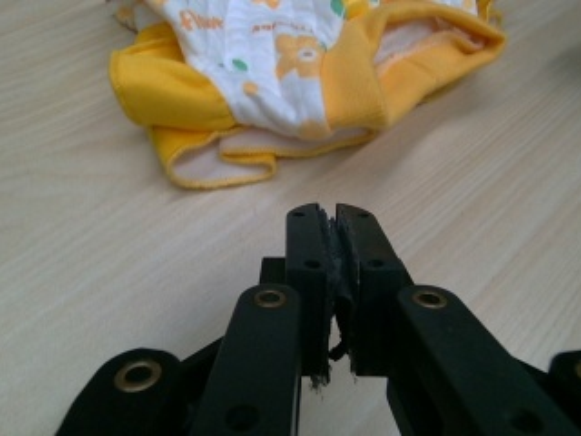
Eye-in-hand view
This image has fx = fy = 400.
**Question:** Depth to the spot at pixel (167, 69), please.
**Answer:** Depth: 6 in.

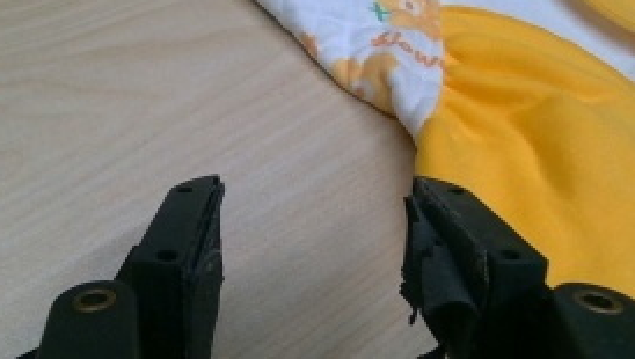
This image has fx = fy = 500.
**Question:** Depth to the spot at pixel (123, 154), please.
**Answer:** Depth: 5 in.

